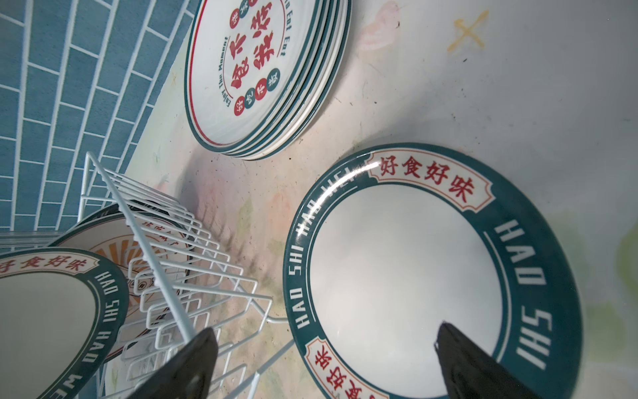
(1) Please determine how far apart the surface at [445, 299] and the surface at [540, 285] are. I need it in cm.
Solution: I get 4.6 centimetres.
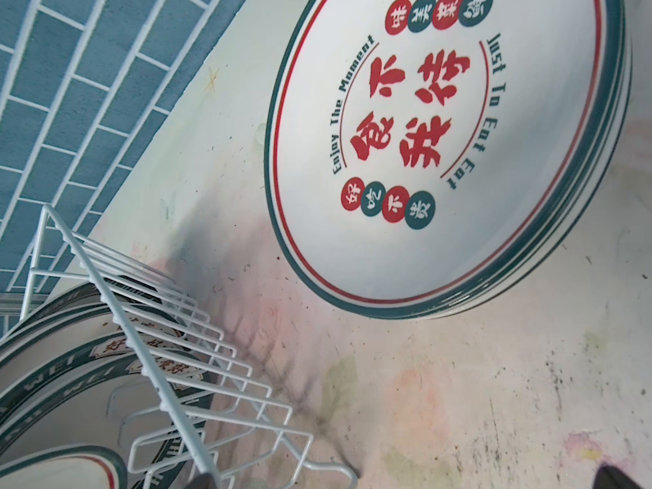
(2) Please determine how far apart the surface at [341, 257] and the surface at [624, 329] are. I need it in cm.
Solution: I get 13.7 centimetres.
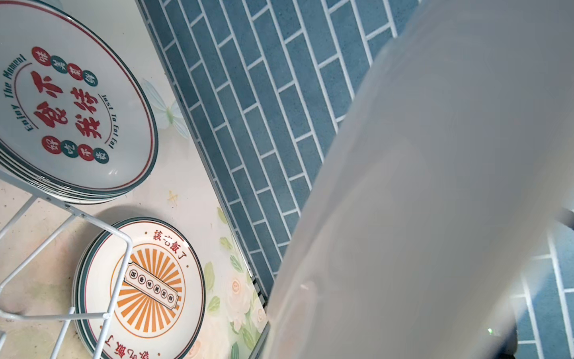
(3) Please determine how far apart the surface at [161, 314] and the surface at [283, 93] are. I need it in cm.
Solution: I get 42.0 centimetres.
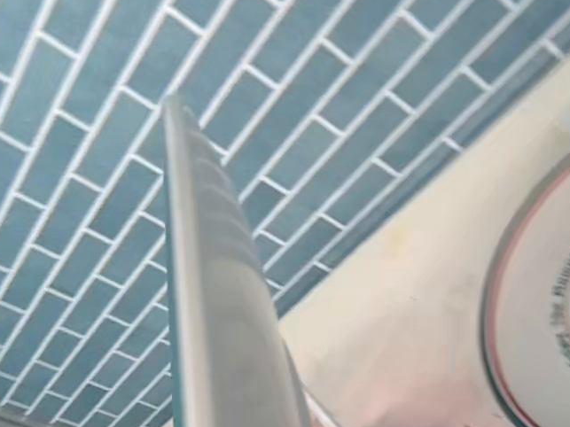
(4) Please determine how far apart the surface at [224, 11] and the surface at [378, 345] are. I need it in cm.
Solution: I get 31.7 centimetres.
